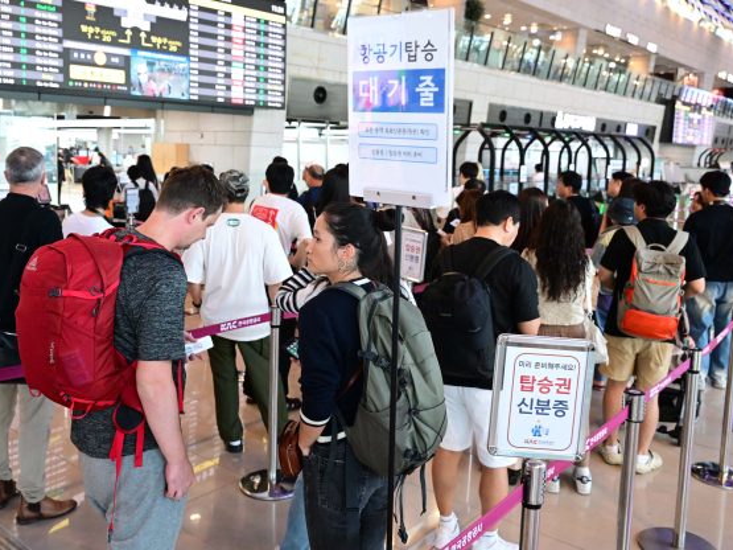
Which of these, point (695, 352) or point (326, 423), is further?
point (695, 352)

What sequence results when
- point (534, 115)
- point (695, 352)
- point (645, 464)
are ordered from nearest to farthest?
1. point (695, 352)
2. point (645, 464)
3. point (534, 115)

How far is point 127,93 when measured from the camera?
841 cm

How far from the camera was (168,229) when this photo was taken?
2054 mm

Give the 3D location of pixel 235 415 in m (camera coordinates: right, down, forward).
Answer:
(-0.84, 0.90, 4.31)

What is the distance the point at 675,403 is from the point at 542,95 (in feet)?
48.4

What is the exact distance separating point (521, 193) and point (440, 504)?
8.35ft

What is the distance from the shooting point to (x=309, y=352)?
2041mm

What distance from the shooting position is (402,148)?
1.90 meters

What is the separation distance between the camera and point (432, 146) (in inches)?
71.5

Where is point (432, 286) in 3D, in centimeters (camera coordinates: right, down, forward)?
(28, 5, 290)

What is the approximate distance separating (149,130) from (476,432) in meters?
8.71

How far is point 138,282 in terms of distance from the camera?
6.07 ft

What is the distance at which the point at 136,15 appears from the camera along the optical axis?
827cm

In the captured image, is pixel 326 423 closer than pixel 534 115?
Yes

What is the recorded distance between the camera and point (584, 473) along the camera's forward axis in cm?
396

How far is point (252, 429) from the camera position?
4812 mm

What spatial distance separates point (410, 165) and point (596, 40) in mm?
26800

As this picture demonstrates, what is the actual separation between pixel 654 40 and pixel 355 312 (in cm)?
2859

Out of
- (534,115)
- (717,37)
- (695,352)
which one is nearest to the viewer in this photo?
(695,352)

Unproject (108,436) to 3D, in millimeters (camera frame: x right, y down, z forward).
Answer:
(-756, 475, 1968)

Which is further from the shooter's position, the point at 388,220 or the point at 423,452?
the point at 388,220

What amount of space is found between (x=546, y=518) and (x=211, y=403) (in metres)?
2.69
